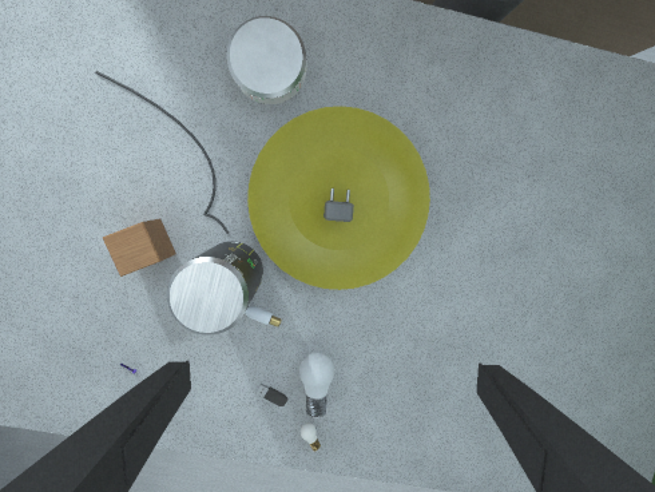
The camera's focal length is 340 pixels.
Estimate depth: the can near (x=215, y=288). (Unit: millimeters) Depth: 317 millimeters.
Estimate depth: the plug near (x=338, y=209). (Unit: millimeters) Depth: 394 millimeters.
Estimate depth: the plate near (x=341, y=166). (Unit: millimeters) Depth: 409 millimeters.
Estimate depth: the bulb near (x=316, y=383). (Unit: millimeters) Depth: 409 millimeters.
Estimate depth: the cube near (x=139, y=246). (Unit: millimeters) Depth: 370 millimeters.
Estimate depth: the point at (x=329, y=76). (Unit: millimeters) Depth: 396 millimeters.
